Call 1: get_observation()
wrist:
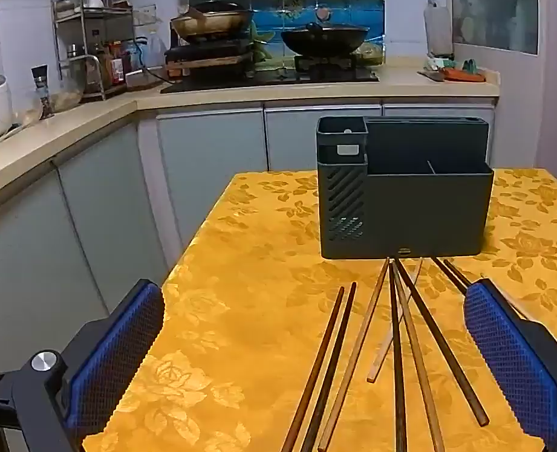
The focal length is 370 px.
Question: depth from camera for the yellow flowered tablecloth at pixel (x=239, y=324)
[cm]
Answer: 38.0 cm

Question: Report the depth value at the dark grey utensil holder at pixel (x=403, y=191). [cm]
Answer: 40.7 cm

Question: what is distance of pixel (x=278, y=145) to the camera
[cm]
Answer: 116.5 cm

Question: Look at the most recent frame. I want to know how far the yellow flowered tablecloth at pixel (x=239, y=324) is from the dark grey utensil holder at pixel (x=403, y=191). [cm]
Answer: 23.2 cm

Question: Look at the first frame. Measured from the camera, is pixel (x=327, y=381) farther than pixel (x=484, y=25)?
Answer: No

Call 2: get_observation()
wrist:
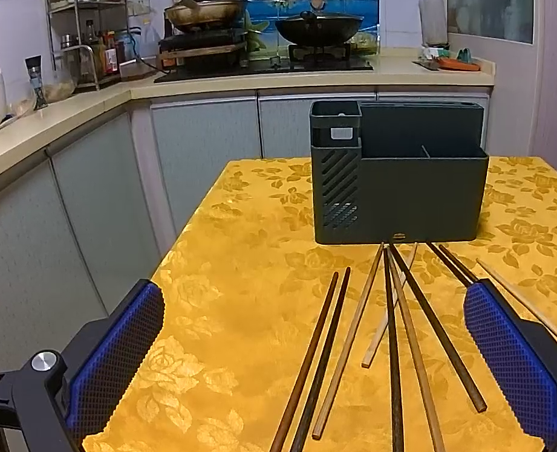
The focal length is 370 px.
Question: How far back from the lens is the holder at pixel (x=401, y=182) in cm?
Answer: 40.7 cm

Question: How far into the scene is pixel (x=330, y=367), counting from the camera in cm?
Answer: 30.2 cm

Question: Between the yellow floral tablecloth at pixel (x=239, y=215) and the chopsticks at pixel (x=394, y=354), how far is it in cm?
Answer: 32.0 cm

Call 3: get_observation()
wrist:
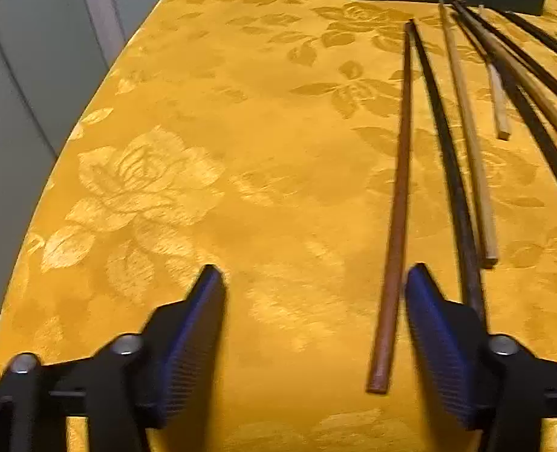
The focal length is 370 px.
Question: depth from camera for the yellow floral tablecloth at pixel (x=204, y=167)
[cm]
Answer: 16.8 cm

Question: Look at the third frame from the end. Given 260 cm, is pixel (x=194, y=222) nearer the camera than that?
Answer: Yes

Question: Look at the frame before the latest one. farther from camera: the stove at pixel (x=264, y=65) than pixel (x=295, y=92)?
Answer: Yes

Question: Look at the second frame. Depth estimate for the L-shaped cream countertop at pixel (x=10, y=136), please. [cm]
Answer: 73.0 cm

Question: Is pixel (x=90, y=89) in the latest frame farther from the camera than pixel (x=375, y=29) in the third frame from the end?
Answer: No

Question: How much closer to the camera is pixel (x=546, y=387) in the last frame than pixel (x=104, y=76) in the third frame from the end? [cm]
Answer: 121.1 cm

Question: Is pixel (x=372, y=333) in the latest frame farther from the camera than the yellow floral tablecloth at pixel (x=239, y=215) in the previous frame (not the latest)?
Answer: No

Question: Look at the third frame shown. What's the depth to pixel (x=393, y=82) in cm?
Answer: 19.7 cm

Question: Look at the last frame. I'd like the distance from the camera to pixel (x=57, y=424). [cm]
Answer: 6.6 cm

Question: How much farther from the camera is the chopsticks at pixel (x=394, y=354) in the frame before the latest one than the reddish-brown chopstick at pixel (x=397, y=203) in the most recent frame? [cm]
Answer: 15.7 cm

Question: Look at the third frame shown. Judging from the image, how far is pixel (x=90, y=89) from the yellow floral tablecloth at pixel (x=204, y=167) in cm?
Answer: 102.6 cm

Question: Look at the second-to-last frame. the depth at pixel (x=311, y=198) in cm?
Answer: 57.9 cm

